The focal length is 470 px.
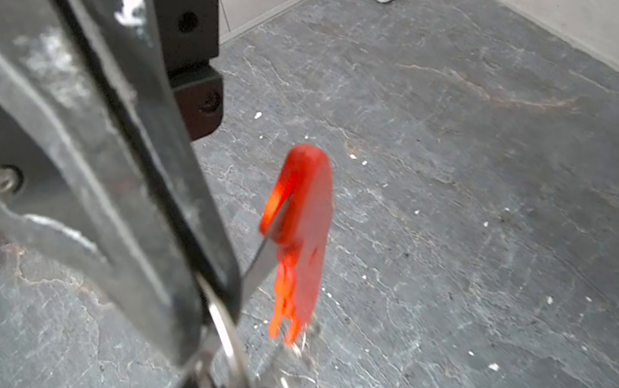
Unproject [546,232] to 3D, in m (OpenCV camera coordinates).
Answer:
(0.197, 0.028, 0.438)

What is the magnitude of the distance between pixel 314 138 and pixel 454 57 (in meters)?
0.191

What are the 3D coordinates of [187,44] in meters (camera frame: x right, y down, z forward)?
(-0.037, -0.041, 0.131)

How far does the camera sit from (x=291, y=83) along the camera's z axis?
582 mm

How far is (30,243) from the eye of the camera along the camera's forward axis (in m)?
0.096

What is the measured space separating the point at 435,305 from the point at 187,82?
0.334 meters

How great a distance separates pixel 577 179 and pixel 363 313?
8.94 inches

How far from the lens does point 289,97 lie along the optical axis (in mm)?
568

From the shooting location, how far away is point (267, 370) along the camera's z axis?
1.313ft

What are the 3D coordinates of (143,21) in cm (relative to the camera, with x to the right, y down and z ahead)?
(-2.9, -2.8, 7.6)

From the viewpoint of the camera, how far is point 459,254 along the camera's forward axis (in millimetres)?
436

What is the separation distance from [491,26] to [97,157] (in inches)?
23.82

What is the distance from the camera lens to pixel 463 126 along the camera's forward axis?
509mm

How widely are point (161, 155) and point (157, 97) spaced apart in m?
0.010

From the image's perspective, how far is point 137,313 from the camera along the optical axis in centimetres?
6.9

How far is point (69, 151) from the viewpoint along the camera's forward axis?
0.062 metres

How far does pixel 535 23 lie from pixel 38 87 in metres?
0.621

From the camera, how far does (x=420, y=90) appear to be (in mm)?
544
